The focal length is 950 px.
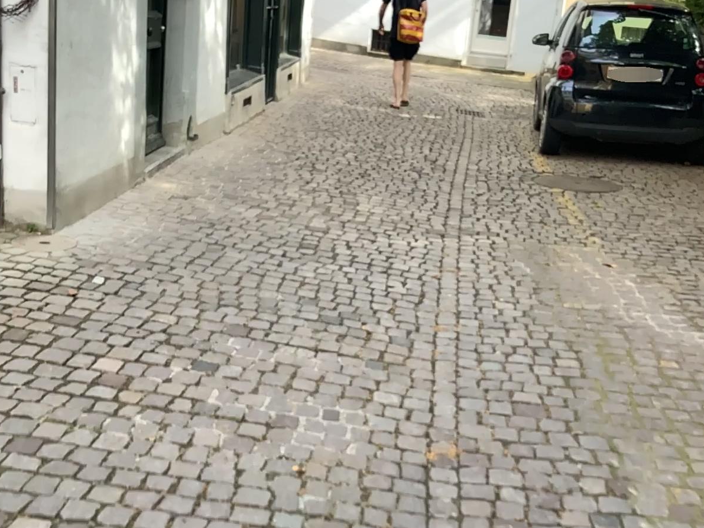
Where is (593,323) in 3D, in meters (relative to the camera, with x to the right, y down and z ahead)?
(1.13, 0.28, 4.44)

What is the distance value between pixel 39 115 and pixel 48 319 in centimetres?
141

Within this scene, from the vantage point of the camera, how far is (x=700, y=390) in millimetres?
3696

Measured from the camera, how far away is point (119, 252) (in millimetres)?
4638

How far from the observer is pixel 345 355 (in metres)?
3.77

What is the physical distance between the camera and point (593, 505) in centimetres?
279

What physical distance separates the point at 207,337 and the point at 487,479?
1353 millimetres

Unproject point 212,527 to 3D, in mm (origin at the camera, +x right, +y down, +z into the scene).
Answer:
(-363, 687, 2494)

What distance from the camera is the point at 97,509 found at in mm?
2516

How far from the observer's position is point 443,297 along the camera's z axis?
15.3ft

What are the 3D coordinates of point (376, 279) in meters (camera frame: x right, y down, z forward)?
(0.12, 0.08, 4.79)

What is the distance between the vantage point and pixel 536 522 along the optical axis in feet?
8.81

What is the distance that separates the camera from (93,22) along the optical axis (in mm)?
4968

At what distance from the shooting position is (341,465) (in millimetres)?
2895
